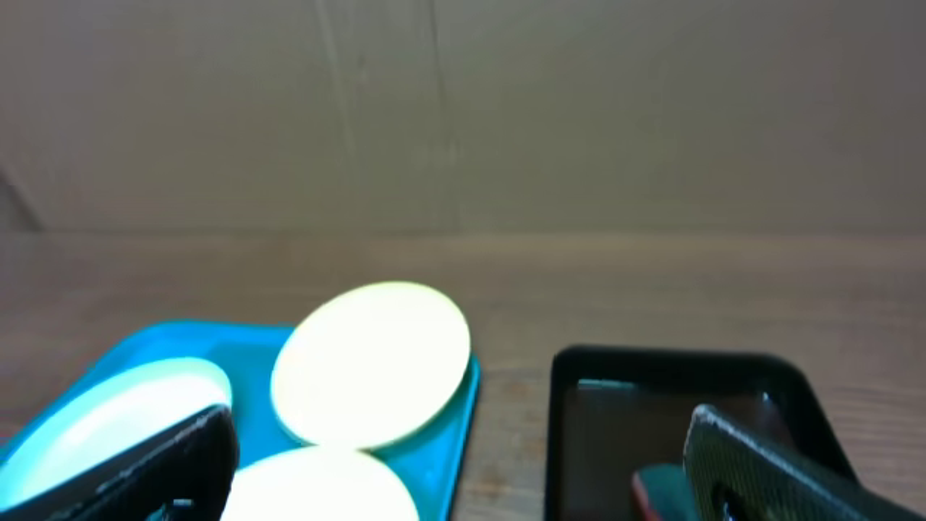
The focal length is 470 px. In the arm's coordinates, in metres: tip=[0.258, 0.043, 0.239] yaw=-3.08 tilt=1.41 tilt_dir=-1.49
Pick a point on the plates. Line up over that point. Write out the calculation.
Plates: pixel (372, 362)
Going straight down, the gripper lands: below the picture
Gap right in the picture ~ -0.113 m
Gap up in the picture ~ 0.257 m
Picture right, in the arm's axes = (cos(yaw), sin(yaw)) = (cos(-3.08), sin(-3.08)) = (-0.998, -0.062)
Picture up, in the arm's axes = (-sin(yaw), cos(yaw)) = (0.062, -0.998)
Move = gap right * picture right + gap up * picture up = -0.113 * (-0.998, -0.062) + 0.257 * (0.062, -0.998) = (0.129, -0.249) m
New position = tip + move = (0.258, 0.043) + (0.129, -0.249) = (0.387, -0.206) m
Distance to move = sqrt(0.129**2 + (-0.249)**2) = 0.280 m
Lined up already (within 0.02 m)? 0.280 >= 0.02, so no
